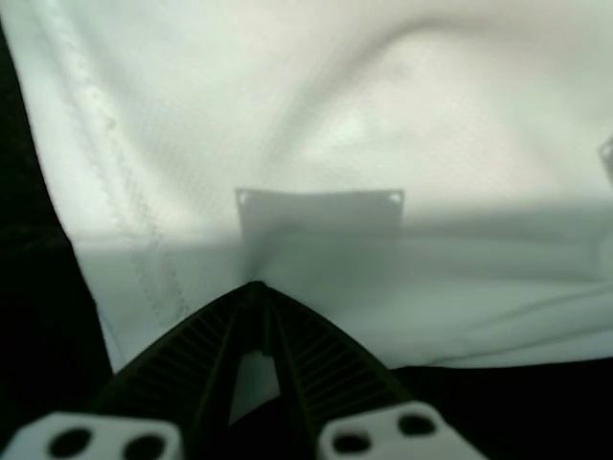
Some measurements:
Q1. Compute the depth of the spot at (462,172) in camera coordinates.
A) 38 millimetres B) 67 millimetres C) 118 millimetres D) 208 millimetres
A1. C)

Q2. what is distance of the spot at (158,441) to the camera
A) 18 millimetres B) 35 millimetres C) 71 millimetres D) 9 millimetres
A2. C)

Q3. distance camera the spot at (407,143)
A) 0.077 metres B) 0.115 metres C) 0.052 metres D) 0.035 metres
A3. B)

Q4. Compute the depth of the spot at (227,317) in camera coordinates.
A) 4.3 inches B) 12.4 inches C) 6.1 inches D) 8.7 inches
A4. A)

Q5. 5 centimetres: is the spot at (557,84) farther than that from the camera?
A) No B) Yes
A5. B)

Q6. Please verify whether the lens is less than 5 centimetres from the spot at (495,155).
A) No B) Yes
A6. A)

